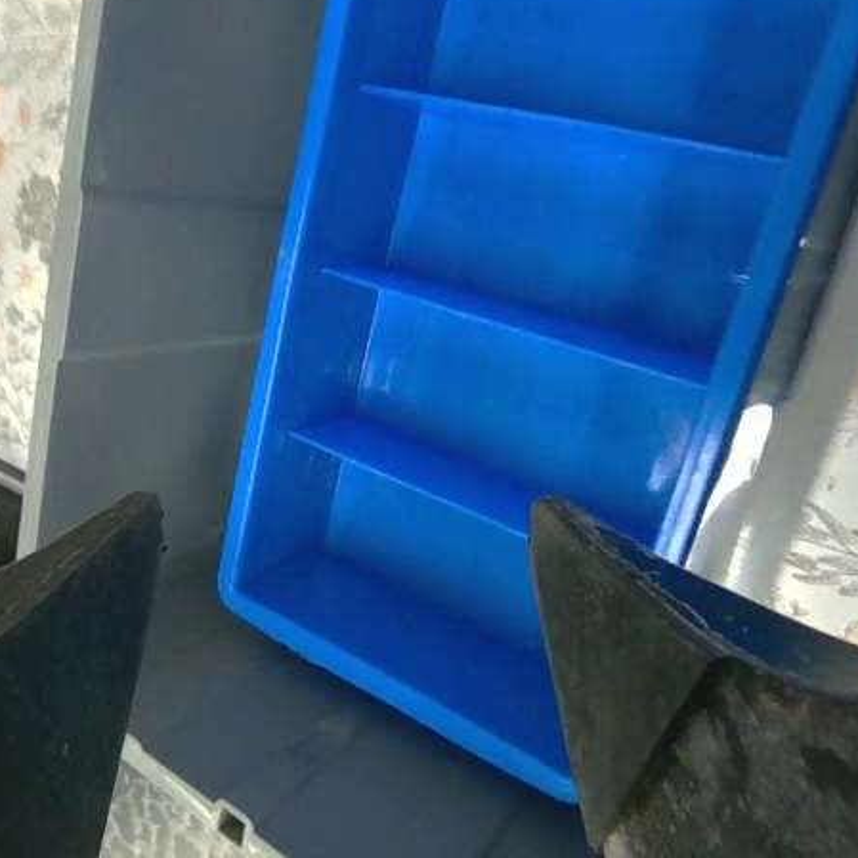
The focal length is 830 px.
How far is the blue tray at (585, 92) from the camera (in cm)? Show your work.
True span ~ 19.7 cm
Opposite edges: (291, 211), (751, 377)
Apparent span = sqrt((751 - 291)**2 + (377 - 211)**2) = 489 px
Depth = focal length * true span / apparent span = 830 * 19.7 / 489 = 33.4 cm
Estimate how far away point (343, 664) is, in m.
0.38
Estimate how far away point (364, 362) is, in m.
0.45
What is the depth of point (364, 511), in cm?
46.4
